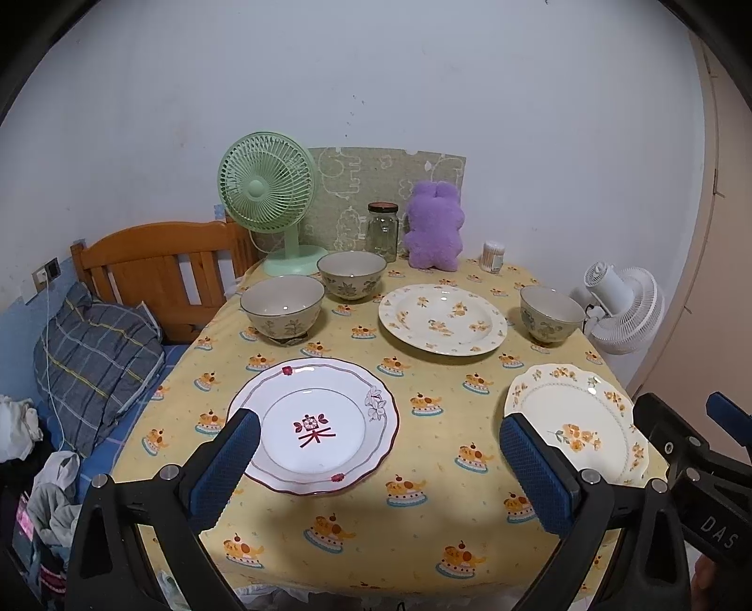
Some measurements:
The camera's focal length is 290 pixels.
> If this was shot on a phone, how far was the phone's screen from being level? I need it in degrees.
60°
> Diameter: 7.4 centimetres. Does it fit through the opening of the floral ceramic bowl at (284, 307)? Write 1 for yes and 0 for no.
1
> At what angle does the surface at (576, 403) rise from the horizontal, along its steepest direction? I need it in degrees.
16°
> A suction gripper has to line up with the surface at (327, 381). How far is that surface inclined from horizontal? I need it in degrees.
46°
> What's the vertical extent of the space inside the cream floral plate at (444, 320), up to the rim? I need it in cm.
2.8 centimetres
